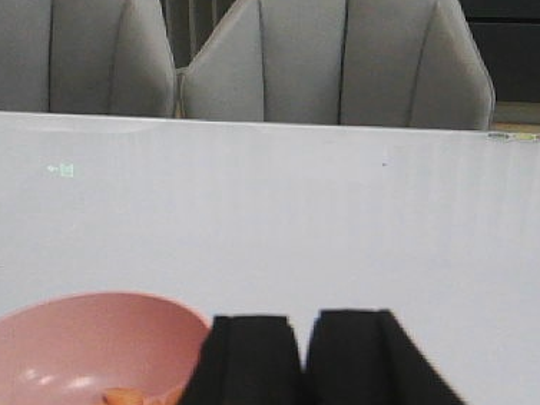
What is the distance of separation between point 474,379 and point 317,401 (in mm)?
357

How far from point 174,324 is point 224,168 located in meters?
0.368

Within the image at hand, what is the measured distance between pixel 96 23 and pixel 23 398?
91.0cm

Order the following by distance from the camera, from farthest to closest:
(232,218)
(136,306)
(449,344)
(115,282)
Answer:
(232,218) > (115,282) > (449,344) > (136,306)

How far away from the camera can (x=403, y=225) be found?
62.2 cm

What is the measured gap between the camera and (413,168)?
0.751 metres

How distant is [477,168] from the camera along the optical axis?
0.751 m

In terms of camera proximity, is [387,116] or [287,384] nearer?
[287,384]

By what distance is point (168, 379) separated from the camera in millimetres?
398

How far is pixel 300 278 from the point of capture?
53.8cm

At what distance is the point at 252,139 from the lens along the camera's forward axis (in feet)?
2.755

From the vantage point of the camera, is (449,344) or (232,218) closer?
(449,344)

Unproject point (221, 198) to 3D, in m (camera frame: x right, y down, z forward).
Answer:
(-0.047, -0.004, 0.679)

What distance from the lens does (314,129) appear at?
874mm

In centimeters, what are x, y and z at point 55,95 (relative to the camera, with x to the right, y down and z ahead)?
(-37.4, -18.8, 123.7)

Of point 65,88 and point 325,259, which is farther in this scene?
point 65,88

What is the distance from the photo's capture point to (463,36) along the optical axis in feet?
3.440

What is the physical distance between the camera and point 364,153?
2.600 feet

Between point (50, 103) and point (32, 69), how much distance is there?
0.215 feet

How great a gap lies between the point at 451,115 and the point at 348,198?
0.434 m

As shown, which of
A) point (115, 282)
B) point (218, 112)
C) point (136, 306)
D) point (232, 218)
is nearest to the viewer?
point (136, 306)

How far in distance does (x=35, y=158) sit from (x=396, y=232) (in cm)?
41.0

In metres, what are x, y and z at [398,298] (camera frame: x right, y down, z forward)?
(0.093, 0.069, 0.509)
